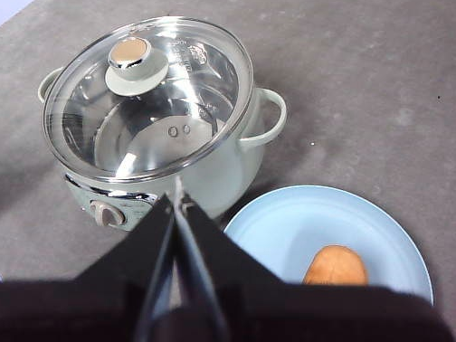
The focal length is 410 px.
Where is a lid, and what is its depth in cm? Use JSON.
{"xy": [109, 136], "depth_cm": 53.0}
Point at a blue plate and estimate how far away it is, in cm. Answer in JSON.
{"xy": [282, 228], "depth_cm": 44.9}
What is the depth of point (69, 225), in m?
0.525
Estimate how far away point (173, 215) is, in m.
0.111
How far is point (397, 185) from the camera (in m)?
0.456
